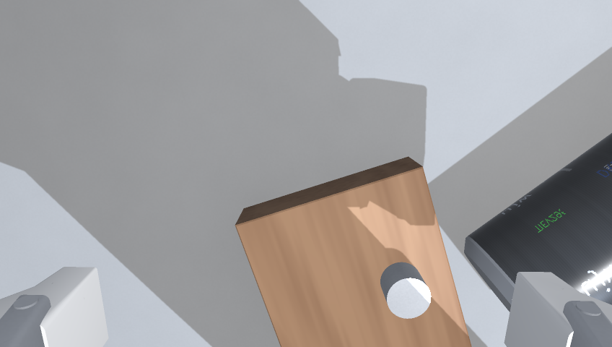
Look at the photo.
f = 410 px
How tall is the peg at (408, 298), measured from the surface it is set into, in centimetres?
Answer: 1.3 cm.
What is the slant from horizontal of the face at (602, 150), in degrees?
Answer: 87 degrees.
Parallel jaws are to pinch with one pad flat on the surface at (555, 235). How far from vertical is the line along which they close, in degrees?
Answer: 52 degrees.
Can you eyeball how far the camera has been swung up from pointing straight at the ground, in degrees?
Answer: 12 degrees.
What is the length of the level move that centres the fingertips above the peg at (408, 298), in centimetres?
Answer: 3.9 cm.
